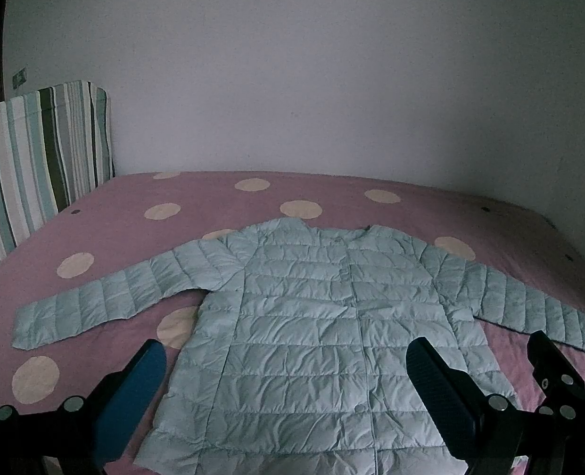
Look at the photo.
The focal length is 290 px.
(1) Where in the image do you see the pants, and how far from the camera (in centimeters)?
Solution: not in view
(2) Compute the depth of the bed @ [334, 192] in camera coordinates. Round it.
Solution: 86cm
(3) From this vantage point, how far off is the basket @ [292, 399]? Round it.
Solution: no basket in view
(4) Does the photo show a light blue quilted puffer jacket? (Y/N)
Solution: Y
